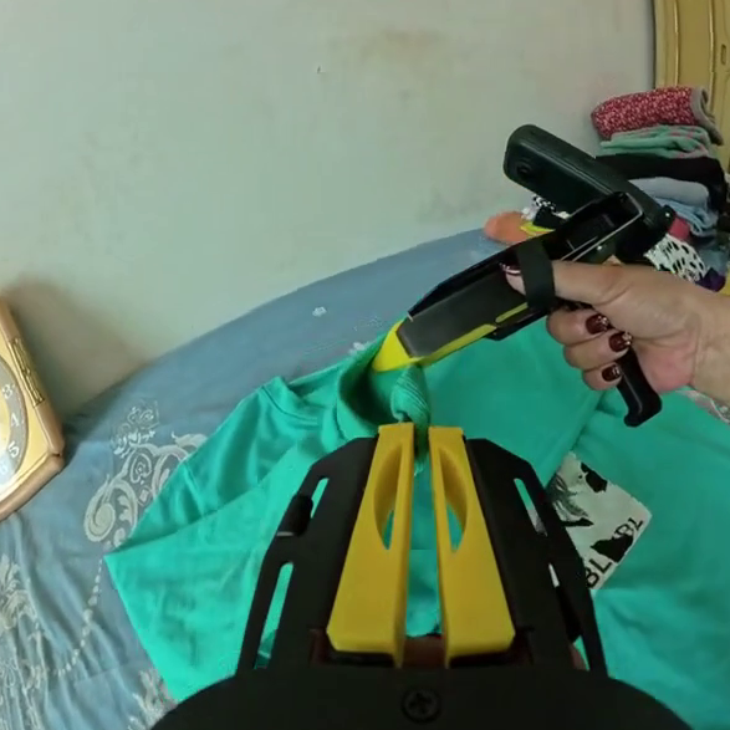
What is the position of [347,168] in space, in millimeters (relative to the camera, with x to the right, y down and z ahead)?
(-56, -485, 813)

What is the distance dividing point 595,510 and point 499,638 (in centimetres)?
35.7

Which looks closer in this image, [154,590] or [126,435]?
[154,590]

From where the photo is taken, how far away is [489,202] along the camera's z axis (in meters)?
1.033

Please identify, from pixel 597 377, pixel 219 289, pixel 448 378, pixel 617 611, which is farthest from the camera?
pixel 219 289

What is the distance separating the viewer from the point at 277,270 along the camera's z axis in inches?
34.08

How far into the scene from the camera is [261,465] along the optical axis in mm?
469

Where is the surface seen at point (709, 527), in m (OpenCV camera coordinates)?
(0.391, 0.165, 0.238)

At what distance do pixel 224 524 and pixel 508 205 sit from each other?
1186 millimetres

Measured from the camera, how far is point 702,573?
0.672 feet

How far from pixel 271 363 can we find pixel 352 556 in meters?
0.612

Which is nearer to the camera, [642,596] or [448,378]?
[642,596]

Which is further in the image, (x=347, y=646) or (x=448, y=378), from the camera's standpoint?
(x=448, y=378)

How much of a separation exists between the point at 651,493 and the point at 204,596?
0.546m

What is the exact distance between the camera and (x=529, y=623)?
0.164 ft

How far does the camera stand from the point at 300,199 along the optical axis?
80.6 cm

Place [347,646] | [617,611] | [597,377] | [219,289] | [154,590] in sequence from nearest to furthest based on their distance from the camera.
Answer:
[347,646]
[597,377]
[617,611]
[154,590]
[219,289]

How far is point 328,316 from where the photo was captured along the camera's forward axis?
745mm

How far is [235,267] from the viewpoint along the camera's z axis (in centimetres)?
81.5

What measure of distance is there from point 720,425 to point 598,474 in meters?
0.232

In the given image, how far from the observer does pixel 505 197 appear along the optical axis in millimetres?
1047

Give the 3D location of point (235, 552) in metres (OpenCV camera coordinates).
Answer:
(-0.164, 0.215, 0.369)

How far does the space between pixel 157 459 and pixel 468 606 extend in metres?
0.621
